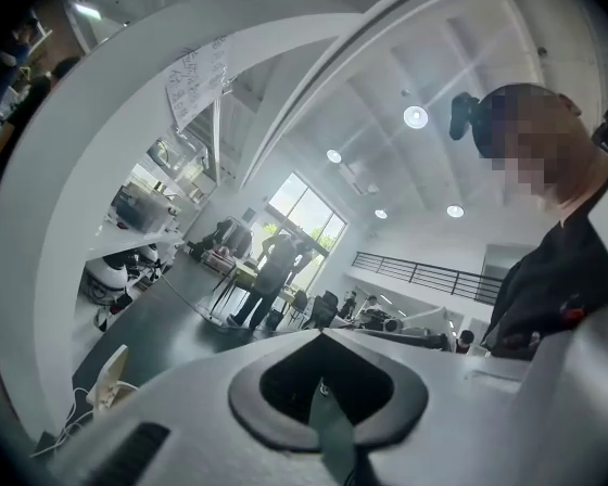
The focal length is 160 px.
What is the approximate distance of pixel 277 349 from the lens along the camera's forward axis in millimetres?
73

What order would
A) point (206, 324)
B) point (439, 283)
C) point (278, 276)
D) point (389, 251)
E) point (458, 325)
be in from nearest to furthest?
1. point (206, 324)
2. point (278, 276)
3. point (458, 325)
4. point (439, 283)
5. point (389, 251)

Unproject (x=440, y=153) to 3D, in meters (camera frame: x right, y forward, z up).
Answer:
(3.518, 3.223, 2.444)

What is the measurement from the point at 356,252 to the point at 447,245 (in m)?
3.964

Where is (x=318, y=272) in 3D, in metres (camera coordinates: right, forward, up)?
(0.609, 6.731, -1.251)

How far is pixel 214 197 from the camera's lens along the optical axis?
5038 mm

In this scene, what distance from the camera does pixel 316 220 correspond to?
6782 millimetres

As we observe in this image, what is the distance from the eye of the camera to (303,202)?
650.0 centimetres

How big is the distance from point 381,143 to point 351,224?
394.5 centimetres

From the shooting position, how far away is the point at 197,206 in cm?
177.8

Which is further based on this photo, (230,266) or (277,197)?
(277,197)

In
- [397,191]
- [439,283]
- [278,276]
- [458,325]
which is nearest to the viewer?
[278,276]

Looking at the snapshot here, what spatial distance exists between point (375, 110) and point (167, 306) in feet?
18.480

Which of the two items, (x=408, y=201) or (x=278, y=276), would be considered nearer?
(x=278, y=276)

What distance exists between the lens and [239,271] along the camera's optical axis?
2655mm

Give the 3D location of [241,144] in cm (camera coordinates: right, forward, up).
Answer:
(-135.7, 318.3, 211.9)

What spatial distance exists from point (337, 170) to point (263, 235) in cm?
377.1

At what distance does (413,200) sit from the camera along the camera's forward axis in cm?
515.7

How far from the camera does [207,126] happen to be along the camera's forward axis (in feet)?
2.876

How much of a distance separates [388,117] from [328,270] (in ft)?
19.062

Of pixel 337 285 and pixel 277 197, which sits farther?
pixel 337 285

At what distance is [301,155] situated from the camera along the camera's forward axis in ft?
20.342

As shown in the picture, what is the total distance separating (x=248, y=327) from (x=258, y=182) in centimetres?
477.9
